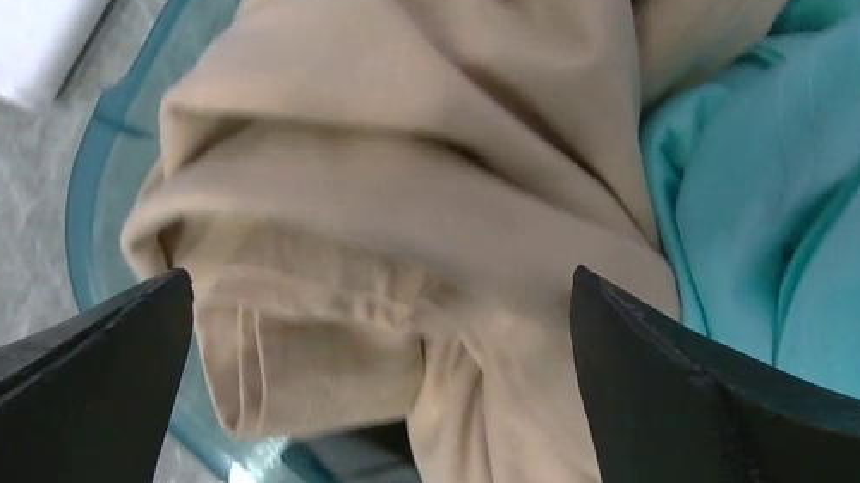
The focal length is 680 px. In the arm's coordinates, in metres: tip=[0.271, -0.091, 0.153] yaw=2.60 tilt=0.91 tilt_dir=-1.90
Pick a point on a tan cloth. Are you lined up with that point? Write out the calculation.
Tan cloth: pixel (400, 148)
Spot straight below the gripper: (424, 272)
Error right in the image ≈ -0.002 m
Error up in the image ≈ 0.033 m
Image right, in the arm's axes = (cos(yaw), sin(yaw)) = (cos(2.60), sin(2.60)) = (-0.857, 0.516)
Image up, in the arm's axes = (-sin(yaw), cos(yaw)) = (-0.516, -0.857)
Move = error right × image right + error up × image up = -0.002 × (-0.857, 0.516) + 0.033 × (-0.516, -0.857) = (-0.015, -0.029) m
Target = tip + move = (0.271, -0.091) + (-0.015, -0.029) = (0.256, -0.120) m
Length of the move = √((-0.015)² + (-0.029)²) = 0.033 m
Lined up (within 0.02 m)? 0.033 ≥ 0.02, so no
